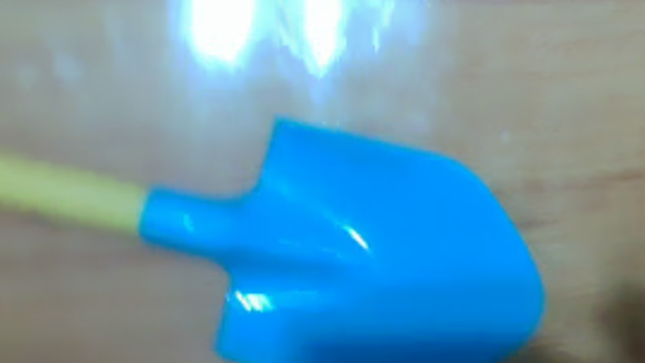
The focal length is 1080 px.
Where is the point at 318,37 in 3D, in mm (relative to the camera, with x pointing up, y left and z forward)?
(56, 1, 422)

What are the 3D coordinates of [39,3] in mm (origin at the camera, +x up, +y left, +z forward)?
(68, 109, 422)

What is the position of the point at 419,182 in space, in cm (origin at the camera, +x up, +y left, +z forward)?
(0.0, -3.6, 40.4)

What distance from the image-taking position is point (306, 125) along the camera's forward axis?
413 mm

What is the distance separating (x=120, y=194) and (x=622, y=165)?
7.65 inches

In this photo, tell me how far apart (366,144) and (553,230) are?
0.083m

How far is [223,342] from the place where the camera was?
415 millimetres

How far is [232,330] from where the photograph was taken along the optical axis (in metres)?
0.415

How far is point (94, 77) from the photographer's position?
1.386 feet

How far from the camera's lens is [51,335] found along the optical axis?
16.71 inches

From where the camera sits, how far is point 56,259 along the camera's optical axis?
42.4 centimetres

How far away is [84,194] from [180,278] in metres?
0.052

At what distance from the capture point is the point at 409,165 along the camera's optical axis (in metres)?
0.405

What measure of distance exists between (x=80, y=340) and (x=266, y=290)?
0.253ft

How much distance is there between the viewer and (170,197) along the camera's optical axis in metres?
0.401

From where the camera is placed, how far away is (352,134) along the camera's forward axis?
1.349 ft

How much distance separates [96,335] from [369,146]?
13.0cm

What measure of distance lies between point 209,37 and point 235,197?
0.206 feet
